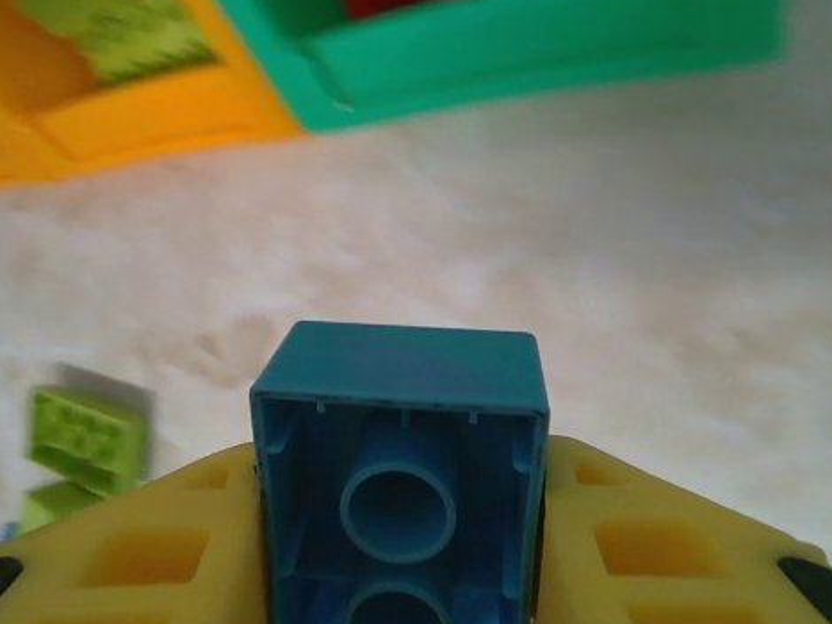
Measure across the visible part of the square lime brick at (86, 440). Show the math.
True size ~ 3.4 cm
Edges: (73, 480), (99, 401)
Apparent size = sqrt((99 - 73)**2 + (480 - 401)**2) = 83 px
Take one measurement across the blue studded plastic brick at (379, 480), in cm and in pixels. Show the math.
True size ~ 3.1 cm
Edges: (261, 480), (542, 480)
Apparent size = 542 - 261 = 281 px
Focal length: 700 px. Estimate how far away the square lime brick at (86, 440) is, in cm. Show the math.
Distance = focal length * true size / apparent size = 700 * 3.4 / 83 = 28.7 cm
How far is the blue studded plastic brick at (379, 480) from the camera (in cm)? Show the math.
Distance = focal length * true size / apparent size = 700 * 3.1 / 281 = 7.7 cm
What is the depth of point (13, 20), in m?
0.24
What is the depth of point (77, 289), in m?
0.30
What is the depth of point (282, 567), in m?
0.08
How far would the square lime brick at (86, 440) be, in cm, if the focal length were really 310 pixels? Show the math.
Distance = focal length * true size / apparent size = 310 * 3.4 / 83 = 12.7 cm
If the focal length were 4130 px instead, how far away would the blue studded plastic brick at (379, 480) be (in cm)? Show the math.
Distance = focal length * true size / apparent size = 4130 * 3.1 / 281 = 45.6 cm
